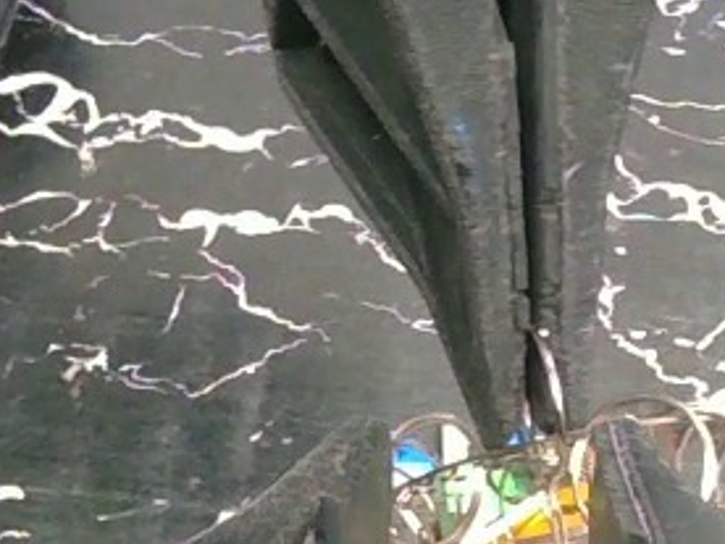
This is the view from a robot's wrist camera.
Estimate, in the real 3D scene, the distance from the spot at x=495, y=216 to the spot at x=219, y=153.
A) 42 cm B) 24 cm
B
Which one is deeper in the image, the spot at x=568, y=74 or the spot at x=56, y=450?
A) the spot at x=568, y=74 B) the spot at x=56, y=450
B
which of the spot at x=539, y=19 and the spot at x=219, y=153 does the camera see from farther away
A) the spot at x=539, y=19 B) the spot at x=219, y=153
B
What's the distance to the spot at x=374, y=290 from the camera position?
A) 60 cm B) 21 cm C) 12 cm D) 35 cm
D
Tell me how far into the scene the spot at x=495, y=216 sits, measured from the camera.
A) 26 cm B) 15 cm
B
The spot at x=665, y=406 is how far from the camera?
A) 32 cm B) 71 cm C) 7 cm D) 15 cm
A
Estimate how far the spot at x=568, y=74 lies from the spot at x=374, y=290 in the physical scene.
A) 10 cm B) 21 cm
B
